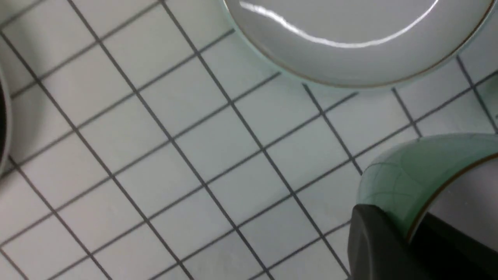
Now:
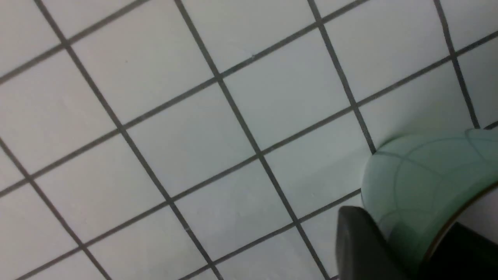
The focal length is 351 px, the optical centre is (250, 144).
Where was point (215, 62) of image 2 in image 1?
[201, 179]
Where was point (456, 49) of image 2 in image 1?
[353, 155]
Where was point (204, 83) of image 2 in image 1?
[196, 192]
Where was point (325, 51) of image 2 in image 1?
[269, 166]
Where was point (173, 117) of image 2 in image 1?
[178, 215]
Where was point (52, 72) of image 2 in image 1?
[104, 196]
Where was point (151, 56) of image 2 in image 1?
[163, 180]
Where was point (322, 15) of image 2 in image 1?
[264, 146]
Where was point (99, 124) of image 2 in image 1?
[133, 223]
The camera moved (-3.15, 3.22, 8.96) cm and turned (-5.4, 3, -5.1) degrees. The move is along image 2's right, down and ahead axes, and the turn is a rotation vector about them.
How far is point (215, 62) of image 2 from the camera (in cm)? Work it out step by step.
Same point in image 1: (201, 179)
Lens distortion: small
Corrected for the turn = (201, 179) rotated by (5.4, -3, 5.1) degrees = (181, 141)
Shift in y = 141 − 62 = 79 px
Pixels from centre = 141 − 144 = -3 px
Depth = (focal length × move down − pixels from centre × move ahead) / shift = (351 × 3.22 − (-3) × 8.96) / 79 = (1130.22 − (-26.88)) / 79 = 1157.1 / 79 = 14.6 cm
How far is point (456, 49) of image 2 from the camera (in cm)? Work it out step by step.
Same point in image 1: (353, 155)
Lens distortion: small
Corrected for the turn = (353, 155) rotated by (5.4, -3, 5.1) degrees = (333, 130)
Shift in x = 333 − 456 = -123 px
Pixels from centre = 333 − 250 = 83 px
Depth = (focal length × move right − pixels from centre × move ahead) / shift = (351 × (-3.15) − 83 × 8.96) / (-123) = (-1105.65 − 743.68) / (-123) = -1849.33 / (-123) = 15.0 cm
